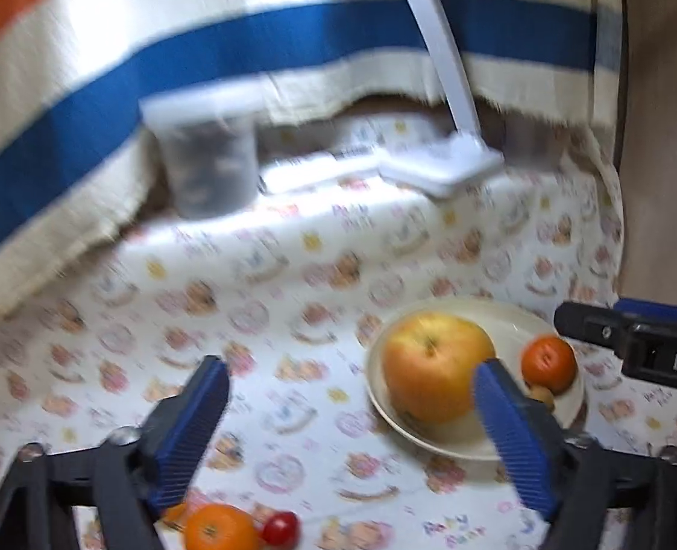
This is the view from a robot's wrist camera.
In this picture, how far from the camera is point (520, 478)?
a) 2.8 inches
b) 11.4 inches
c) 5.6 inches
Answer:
a
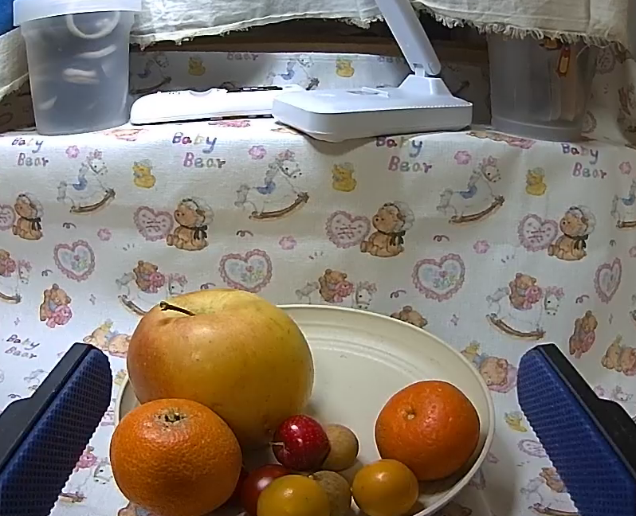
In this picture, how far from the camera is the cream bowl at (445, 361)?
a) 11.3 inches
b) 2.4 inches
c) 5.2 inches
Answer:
a
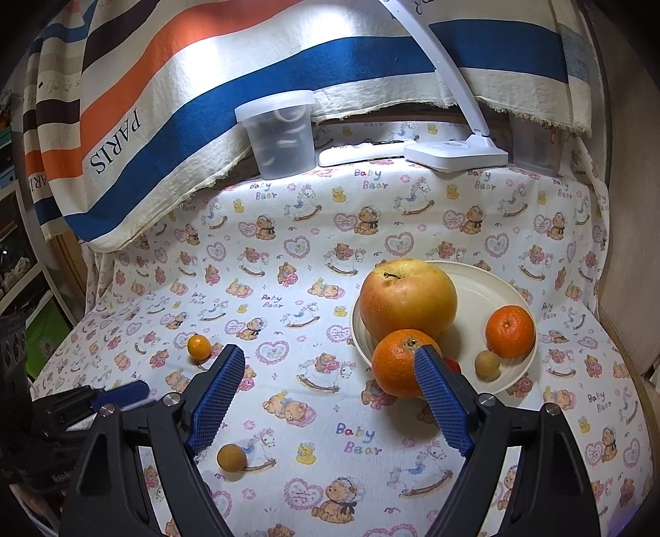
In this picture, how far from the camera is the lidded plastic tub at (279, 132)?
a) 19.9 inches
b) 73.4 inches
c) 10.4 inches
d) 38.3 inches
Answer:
c
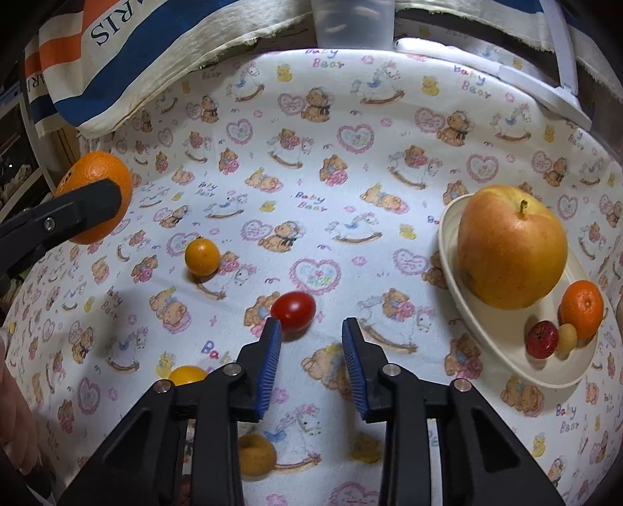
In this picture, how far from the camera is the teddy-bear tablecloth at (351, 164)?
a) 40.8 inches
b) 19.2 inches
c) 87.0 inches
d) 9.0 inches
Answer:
d
